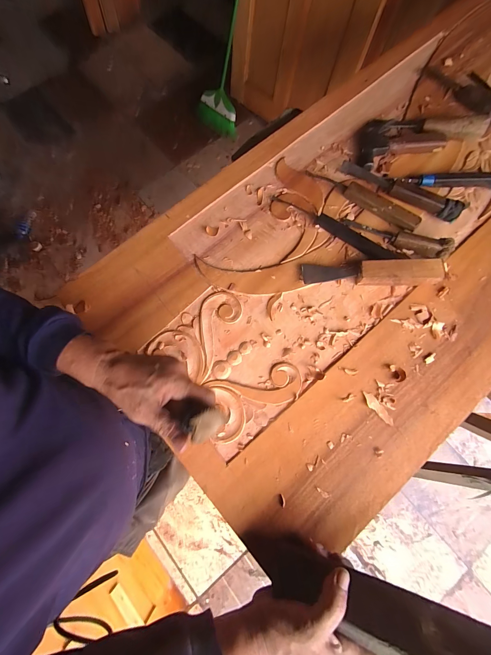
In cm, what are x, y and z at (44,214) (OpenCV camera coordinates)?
(-114.7, -64.4, 155.6)

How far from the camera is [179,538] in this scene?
114.5 centimetres

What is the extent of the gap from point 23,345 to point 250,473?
1.089ft

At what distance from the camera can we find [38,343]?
12.59 inches

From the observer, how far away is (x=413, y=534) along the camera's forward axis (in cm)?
111.3

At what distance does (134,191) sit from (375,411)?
169.1 centimetres

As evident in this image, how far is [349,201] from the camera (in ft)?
1.648

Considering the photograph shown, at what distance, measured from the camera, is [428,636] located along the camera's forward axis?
268mm

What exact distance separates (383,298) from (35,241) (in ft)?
5.853

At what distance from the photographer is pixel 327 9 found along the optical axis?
121.3 centimetres

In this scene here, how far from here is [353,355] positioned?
0.433 m

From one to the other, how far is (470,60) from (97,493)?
3.347ft

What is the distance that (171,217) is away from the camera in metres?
0.501

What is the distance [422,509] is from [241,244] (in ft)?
4.411

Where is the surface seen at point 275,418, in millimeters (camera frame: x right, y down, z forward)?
(46, 138, 413)

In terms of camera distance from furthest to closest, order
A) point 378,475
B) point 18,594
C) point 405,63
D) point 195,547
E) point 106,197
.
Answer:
1. point 106,197
2. point 195,547
3. point 405,63
4. point 378,475
5. point 18,594

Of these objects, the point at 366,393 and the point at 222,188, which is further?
the point at 222,188

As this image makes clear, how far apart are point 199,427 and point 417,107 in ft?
2.406

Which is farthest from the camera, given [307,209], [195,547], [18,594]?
[195,547]

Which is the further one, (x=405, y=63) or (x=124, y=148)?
(x=124, y=148)

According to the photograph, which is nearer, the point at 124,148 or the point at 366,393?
the point at 366,393

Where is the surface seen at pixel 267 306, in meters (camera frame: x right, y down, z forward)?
(0.038, -0.035, 0.462)

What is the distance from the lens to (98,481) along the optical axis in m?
0.290
